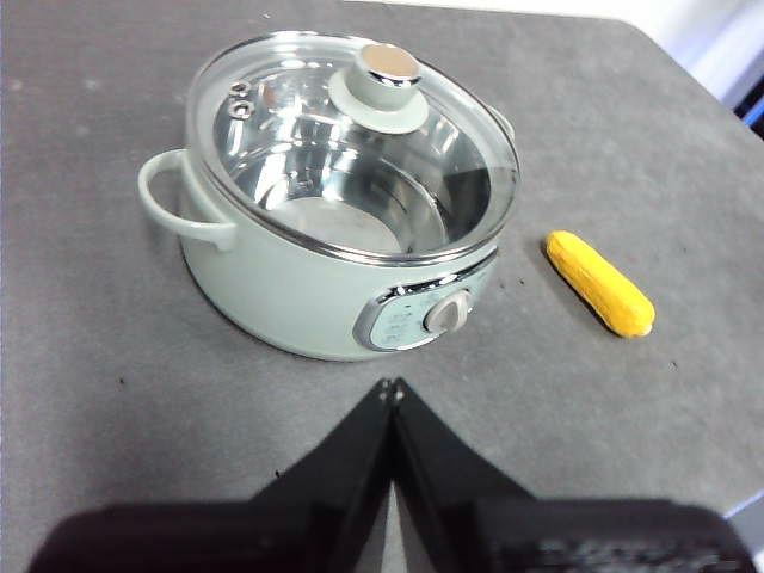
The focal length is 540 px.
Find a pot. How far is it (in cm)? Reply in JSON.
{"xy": [351, 179], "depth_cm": 50.6}
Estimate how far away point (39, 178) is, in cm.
45.6
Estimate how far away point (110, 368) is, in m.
0.38
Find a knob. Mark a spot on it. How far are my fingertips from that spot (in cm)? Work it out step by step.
Where the fingertips would meet: pixel (390, 396), depth ≈ 13.3 cm
Knob: pixel (447, 316), depth ≈ 37.6 cm
Ahead = object depth − fingertip depth = 37.6 − 13.3 = 24.3 cm
Right of the fingertips ≈ 3.9 cm
Down from the fingertips ≈ -0.6 cm
Total distance = √(ahead² + right² + down²) = √(24.3² + 3.9² + (-0.6)²) = 24.6 cm
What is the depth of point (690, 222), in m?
0.69
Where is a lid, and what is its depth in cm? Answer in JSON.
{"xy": [343, 149], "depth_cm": 48.2}
